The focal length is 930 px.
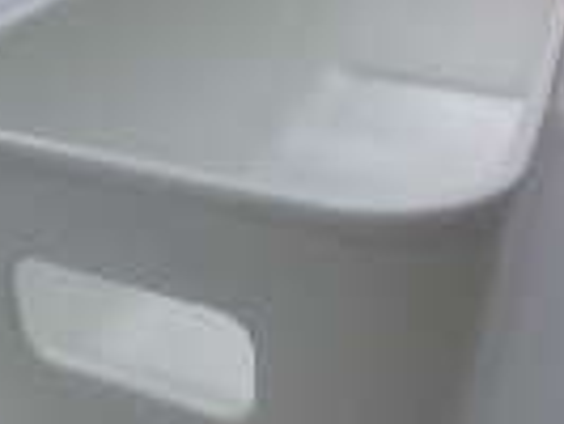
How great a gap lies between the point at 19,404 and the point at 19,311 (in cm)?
2.2

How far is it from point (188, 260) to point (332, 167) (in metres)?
0.202

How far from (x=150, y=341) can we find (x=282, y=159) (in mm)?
109

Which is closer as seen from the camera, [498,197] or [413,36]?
[498,197]

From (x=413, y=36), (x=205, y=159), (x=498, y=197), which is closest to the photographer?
(x=498, y=197)

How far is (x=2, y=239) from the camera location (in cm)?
14.4

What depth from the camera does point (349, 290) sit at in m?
0.126

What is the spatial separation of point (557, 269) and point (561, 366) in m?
0.044

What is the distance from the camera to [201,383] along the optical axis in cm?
23.1

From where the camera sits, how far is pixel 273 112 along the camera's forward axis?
1.108ft

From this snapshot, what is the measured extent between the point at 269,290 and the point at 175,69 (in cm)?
13.2

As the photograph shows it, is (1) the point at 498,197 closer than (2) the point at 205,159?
Yes

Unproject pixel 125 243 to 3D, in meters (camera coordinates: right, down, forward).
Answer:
(-0.023, 0.005, 0.135)

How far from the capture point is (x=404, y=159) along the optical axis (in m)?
0.339

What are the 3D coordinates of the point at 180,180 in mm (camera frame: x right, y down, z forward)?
(-14, -4, 125)

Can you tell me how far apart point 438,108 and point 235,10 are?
118 millimetres

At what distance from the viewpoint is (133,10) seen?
217mm

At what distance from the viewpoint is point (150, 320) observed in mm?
250

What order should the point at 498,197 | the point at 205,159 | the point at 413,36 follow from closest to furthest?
the point at 498,197 → the point at 205,159 → the point at 413,36

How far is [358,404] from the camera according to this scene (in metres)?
0.136

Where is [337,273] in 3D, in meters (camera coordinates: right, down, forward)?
(0.006, 0.008, 0.125)

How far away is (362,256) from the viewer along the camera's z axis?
123 millimetres
